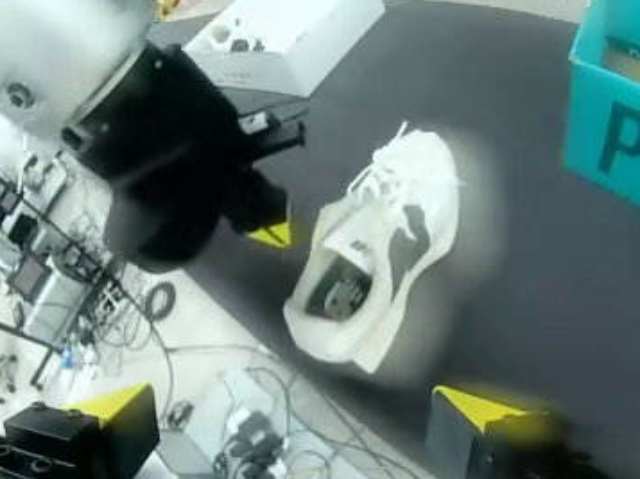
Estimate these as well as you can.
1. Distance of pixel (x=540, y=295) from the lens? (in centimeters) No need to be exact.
Estimated at 34 centimeters.
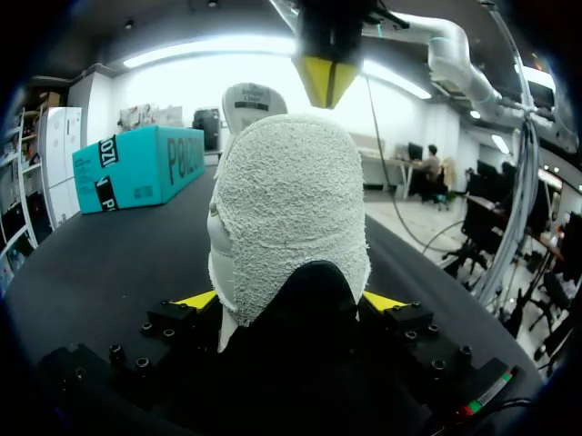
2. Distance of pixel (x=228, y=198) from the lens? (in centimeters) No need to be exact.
Estimated at 7 centimeters.
